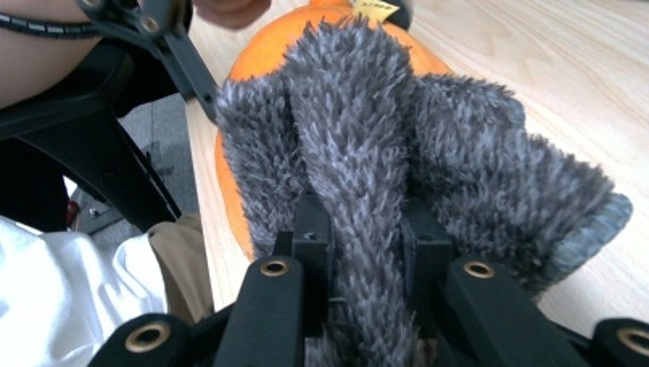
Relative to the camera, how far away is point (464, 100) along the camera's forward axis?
0.092 metres

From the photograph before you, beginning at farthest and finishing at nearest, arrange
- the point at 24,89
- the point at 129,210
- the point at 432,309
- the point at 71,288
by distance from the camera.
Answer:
the point at 129,210 → the point at 24,89 → the point at 71,288 → the point at 432,309

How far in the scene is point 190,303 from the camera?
1.021ft

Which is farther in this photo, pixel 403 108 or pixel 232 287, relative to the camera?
pixel 232 287

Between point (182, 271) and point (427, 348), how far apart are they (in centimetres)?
29.4

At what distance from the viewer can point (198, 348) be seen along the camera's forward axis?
6.3cm

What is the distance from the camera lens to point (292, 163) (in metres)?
0.090

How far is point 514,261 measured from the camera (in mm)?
86

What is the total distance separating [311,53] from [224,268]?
0.549 ft

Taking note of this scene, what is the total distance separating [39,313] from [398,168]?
0.310m

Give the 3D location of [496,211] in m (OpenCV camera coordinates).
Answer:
(0.041, 0.007, 0.084)

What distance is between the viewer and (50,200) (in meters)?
1.083

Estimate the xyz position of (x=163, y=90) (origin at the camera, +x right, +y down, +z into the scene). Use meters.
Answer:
(-0.594, -0.342, 1.284)

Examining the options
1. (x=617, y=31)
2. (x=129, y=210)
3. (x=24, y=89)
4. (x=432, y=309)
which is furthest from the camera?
(x=129, y=210)

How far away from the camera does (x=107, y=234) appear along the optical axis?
1.237 meters

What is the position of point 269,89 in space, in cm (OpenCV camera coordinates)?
(-1.3, -2.2, 8.3)

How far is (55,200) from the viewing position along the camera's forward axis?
3.624 feet

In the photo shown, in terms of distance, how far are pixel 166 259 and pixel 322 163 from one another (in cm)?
30.1

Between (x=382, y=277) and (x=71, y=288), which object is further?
(x=71, y=288)

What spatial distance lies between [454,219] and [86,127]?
41.1 cm

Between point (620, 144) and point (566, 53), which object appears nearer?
point (620, 144)

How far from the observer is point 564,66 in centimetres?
22.5
